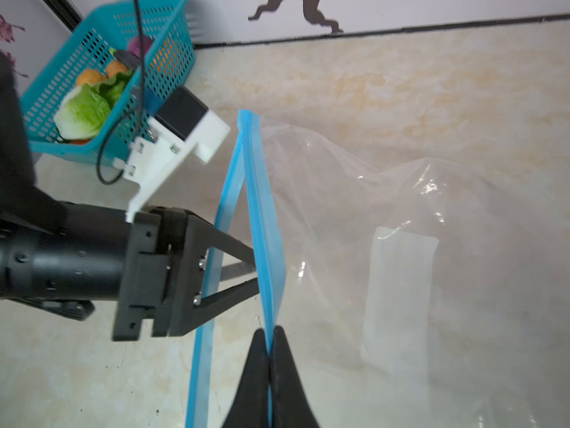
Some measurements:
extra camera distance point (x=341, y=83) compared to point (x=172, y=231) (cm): 25
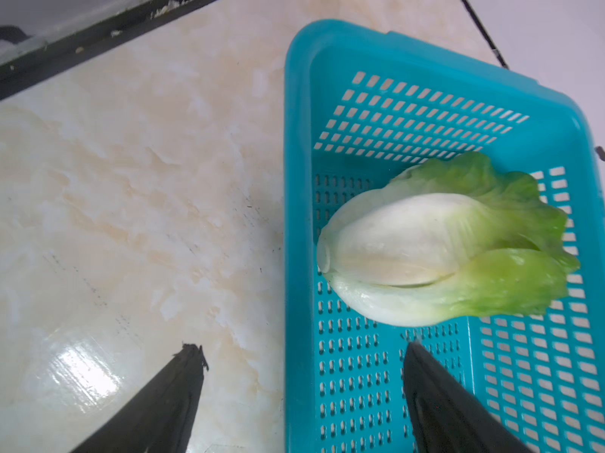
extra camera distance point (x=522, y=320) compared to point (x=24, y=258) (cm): 8
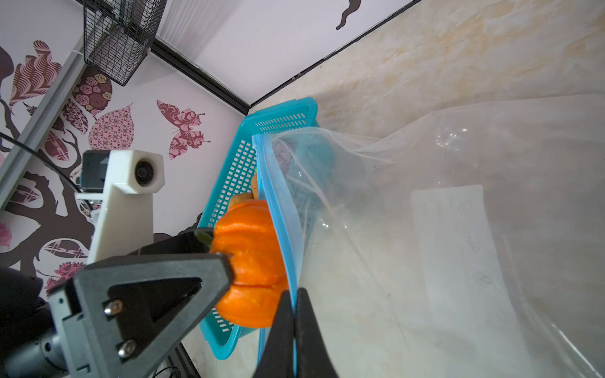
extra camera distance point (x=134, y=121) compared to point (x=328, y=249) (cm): 29
